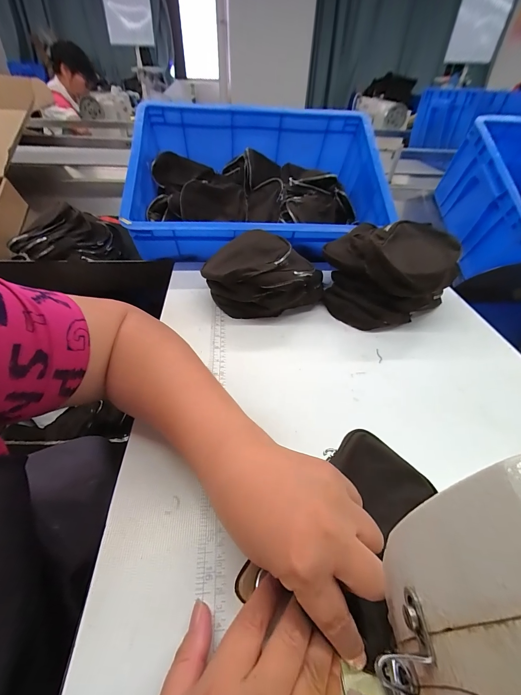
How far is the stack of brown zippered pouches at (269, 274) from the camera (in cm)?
48.4
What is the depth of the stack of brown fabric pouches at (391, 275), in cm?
49.2
